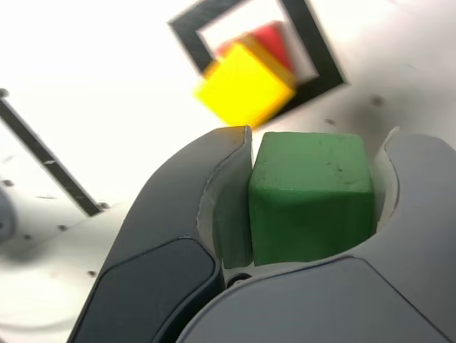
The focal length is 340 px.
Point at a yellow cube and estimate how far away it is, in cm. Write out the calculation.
Position in the image: (248, 86)
Edge pixels: (219, 62), (274, 113)
Size in pixels = √((274 - 219)² + (113 - 62)²) = 75 px
True size ≈ 4.1 cm
Distance from the camera = focal length · true size / size in pixels = 340 · 4.1 / 75 = 18.6 cm
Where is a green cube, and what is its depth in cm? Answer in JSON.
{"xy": [311, 195], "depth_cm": 10.3}
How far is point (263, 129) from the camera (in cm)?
28.3
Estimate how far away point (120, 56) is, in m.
0.27
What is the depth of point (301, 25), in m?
0.24
